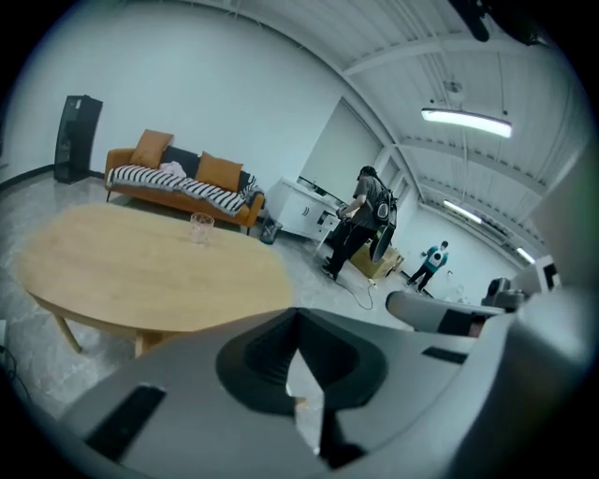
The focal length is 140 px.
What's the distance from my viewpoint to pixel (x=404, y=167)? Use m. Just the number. 3.06
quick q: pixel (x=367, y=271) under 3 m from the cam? Yes
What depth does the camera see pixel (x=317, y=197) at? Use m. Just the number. 1.90
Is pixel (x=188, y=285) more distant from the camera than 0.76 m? No
